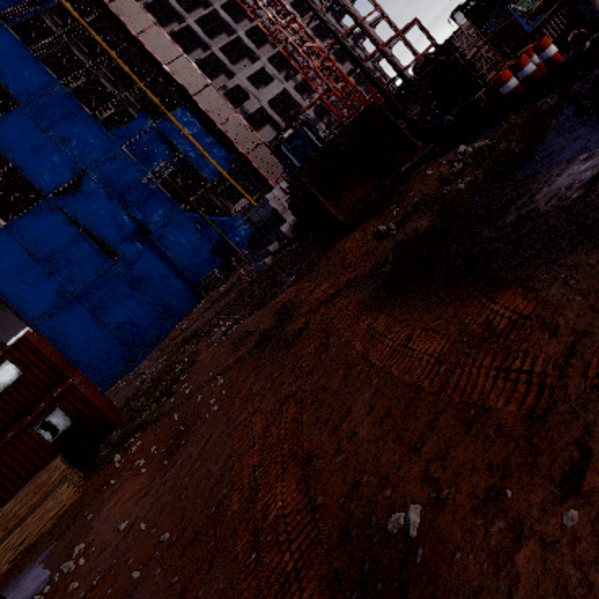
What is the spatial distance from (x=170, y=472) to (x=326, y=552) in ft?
22.7

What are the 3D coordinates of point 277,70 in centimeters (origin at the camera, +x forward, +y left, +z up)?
(6408, 281, 2946)

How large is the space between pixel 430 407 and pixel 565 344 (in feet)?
5.26

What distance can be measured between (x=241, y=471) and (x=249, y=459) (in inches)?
8.0

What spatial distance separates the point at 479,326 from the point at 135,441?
534 inches

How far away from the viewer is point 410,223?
12.0 metres

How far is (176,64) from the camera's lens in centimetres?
5259

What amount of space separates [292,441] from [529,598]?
4.74 meters

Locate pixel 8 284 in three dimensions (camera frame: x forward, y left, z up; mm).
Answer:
(47385, 23979, 1768)

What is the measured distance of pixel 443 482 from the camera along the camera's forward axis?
4306 millimetres

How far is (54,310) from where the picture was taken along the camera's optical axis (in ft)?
159

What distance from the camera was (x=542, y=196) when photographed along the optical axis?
285 inches

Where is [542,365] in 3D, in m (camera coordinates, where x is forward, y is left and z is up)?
(4.42, -2.12, -0.56)

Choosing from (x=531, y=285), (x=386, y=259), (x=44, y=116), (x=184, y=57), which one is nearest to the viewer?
(x=531, y=285)

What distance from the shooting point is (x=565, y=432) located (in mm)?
3658

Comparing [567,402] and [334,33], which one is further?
[334,33]

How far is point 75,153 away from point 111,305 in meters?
14.5

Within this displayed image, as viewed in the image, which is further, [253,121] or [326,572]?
[253,121]

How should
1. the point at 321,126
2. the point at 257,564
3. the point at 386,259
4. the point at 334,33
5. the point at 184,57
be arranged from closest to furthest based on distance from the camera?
the point at 257,564, the point at 386,259, the point at 334,33, the point at 184,57, the point at 321,126

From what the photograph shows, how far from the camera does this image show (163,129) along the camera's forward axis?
52.7m

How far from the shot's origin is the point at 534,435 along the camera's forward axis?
3950mm

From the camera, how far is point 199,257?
52.8 metres
